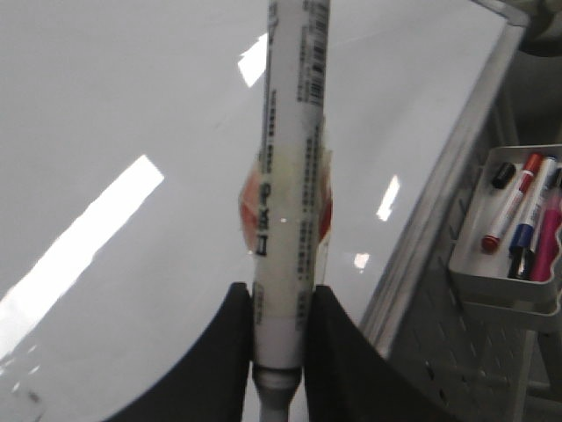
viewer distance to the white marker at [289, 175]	10.6 centimetres.
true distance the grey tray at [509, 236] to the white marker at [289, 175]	39.7 centimetres.
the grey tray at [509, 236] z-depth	43.1 centimetres.
